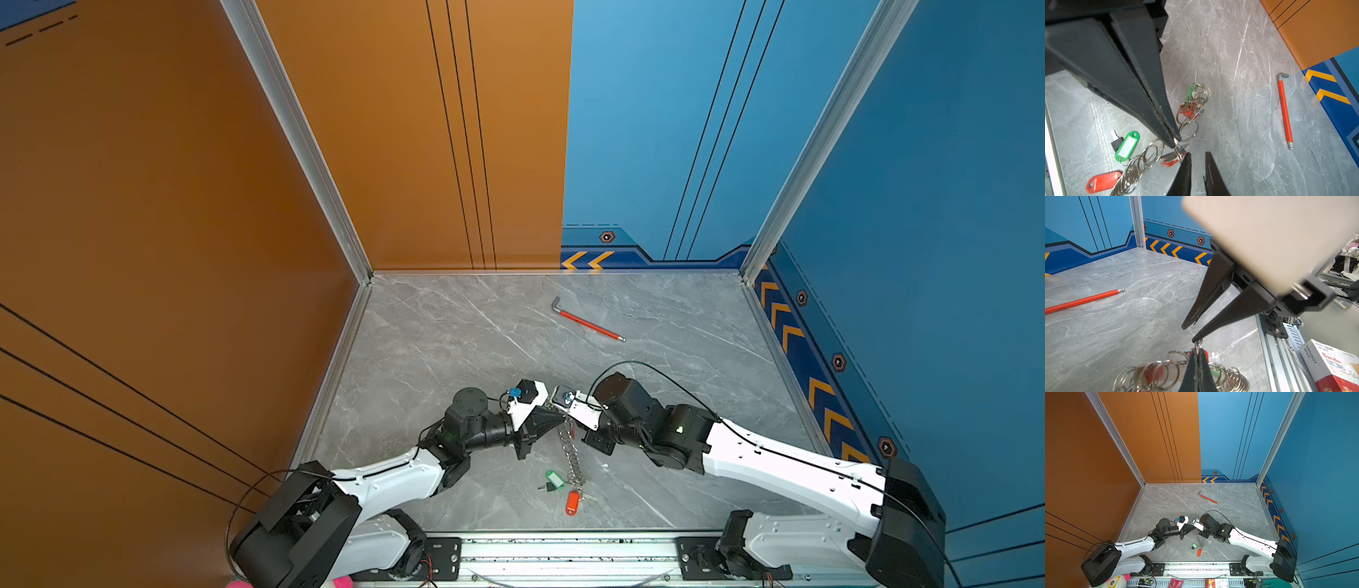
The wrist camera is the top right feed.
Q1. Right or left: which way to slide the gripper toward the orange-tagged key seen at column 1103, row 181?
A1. left

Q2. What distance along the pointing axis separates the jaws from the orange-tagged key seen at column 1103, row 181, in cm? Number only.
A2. 4.1

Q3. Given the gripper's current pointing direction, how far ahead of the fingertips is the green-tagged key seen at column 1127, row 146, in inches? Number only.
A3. 3.0

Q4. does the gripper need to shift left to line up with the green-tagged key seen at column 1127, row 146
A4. Yes

